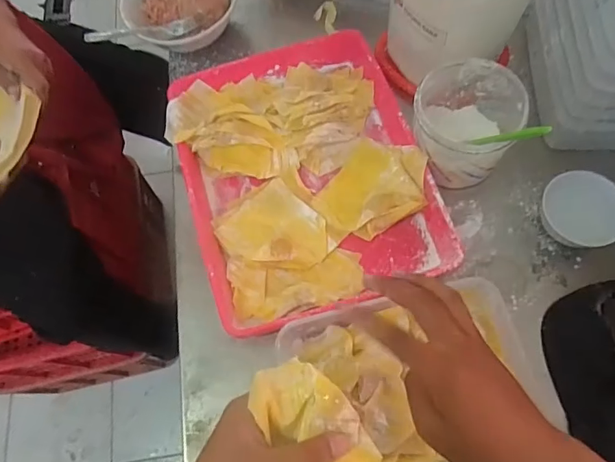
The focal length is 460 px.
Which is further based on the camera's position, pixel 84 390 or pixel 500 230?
pixel 84 390

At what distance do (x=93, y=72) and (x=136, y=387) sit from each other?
0.89 meters

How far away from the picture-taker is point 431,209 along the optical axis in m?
0.54

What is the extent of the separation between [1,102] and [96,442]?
105.4 centimetres

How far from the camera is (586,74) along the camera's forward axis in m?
0.50

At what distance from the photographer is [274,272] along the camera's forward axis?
0.56 m

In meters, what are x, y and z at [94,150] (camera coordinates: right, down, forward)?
(-0.382, -0.144, 0.820)

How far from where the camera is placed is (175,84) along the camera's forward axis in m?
0.61

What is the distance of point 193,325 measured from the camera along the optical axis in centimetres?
54.8

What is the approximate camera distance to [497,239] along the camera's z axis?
56.2cm

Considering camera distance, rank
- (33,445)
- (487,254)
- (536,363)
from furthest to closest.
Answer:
(33,445), (487,254), (536,363)

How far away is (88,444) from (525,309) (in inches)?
49.13

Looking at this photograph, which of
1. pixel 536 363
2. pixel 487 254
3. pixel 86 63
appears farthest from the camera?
pixel 86 63

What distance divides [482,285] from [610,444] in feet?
0.66

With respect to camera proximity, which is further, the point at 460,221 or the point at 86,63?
the point at 86,63

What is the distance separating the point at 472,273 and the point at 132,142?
1167mm

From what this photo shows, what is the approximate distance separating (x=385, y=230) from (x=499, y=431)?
29.4 centimetres

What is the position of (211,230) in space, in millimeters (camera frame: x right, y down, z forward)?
(-115, -1, 552)

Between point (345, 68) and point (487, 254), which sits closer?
point (487, 254)

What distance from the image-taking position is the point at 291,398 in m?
0.33

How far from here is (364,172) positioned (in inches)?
23.45

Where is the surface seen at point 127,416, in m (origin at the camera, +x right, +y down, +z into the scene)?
(-0.519, 0.534, 1.319)

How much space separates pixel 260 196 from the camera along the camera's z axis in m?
0.59
